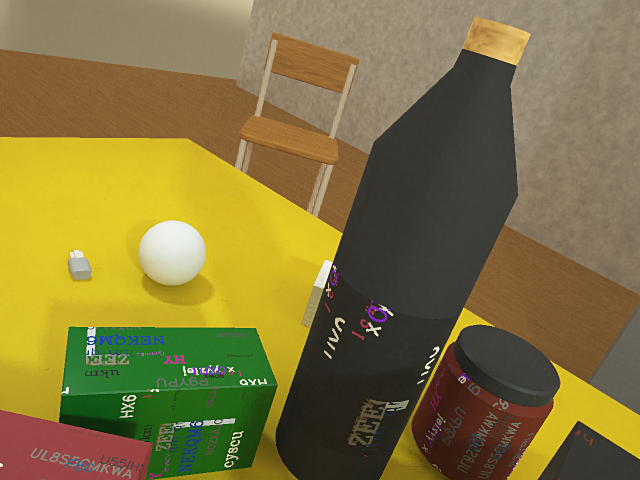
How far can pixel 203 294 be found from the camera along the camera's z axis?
20.12 inches

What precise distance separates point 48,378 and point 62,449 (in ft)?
0.48

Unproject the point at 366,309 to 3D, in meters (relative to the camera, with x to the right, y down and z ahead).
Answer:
(0.027, 0.040, 0.283)

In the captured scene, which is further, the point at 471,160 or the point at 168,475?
the point at 168,475

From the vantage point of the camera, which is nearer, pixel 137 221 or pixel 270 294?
pixel 270 294

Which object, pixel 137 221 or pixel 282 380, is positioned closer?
pixel 282 380

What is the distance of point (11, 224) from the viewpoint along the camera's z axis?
525 millimetres

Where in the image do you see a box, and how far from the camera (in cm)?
[171,393], 28.2 cm

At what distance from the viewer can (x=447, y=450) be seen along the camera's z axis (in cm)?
37.2

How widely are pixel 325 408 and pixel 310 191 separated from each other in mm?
2760

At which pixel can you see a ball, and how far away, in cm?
[172, 253], 47.0 cm

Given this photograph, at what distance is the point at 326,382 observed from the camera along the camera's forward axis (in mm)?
311

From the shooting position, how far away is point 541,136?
3369 mm

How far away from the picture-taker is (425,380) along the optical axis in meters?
0.32

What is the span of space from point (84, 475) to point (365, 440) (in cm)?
16.8

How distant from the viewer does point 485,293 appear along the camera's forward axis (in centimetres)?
242.7

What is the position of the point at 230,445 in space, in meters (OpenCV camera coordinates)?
(-0.059, 0.136, 0.322)

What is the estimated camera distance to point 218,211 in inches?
27.80

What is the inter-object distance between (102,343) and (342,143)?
14.164ft
